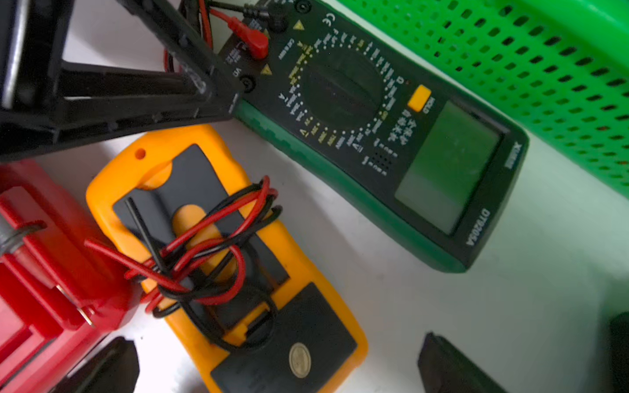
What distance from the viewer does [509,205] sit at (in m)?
0.196

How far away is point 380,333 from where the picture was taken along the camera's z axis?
17.1 cm

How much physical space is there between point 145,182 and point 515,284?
0.677 feet

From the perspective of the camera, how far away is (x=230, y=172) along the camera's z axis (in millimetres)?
131

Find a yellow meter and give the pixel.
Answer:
(281, 360)

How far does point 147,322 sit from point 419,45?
0.688 ft

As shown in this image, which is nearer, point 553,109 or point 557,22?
point 557,22

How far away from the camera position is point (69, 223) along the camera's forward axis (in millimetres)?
120

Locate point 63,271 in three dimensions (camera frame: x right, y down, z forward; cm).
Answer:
(-9.8, 2.7, 10.4)

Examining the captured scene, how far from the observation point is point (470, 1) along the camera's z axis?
14.2 centimetres

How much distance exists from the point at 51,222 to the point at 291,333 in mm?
112

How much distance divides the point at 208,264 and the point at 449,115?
0.464 ft

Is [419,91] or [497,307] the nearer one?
[419,91]

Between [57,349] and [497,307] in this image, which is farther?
[497,307]

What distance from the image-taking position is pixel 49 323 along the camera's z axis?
106 mm

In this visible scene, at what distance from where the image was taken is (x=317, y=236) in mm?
172

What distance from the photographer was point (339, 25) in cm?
16.4

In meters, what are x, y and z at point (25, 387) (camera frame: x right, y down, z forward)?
(-0.113, 0.070, 0.104)
